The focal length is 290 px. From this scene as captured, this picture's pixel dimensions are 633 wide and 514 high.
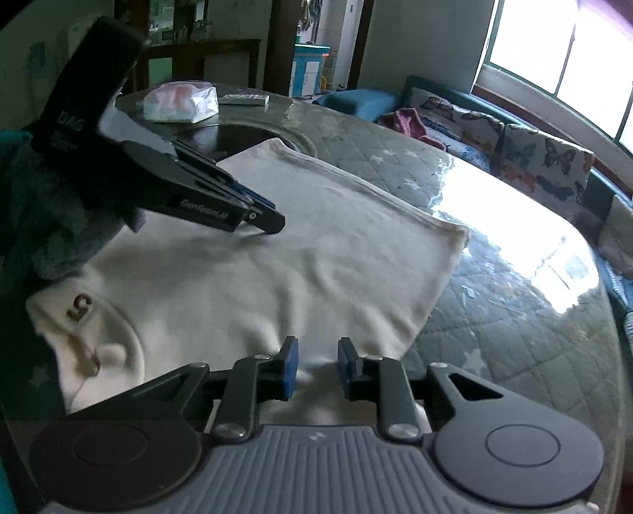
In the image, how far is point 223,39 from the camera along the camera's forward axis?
1741 millimetres

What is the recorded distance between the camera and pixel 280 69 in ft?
6.62

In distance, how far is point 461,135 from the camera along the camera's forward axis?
1.37m

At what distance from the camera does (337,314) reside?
0.19m

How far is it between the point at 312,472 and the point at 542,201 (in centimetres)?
179.7

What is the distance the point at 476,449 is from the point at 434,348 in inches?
6.07

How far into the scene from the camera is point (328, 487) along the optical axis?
0.04 m

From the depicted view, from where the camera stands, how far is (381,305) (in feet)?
0.67

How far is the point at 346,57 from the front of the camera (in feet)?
10.70

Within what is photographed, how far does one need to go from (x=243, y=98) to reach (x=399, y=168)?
1.226 feet

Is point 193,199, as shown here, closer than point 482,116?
Yes

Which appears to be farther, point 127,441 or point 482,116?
point 482,116

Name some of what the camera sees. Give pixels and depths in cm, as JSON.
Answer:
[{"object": "tissue pack", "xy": [180, 102], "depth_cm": 39.1}, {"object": "remote", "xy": [243, 100], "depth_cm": 52.9}]

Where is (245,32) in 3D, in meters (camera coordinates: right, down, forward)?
(-0.592, -2.006, 1.778)

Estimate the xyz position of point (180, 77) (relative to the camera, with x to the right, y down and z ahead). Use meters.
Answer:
(-1.333, -1.923, 2.186)

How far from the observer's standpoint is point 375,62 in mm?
1561

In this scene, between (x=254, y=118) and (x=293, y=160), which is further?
(x=254, y=118)

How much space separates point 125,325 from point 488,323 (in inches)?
10.64
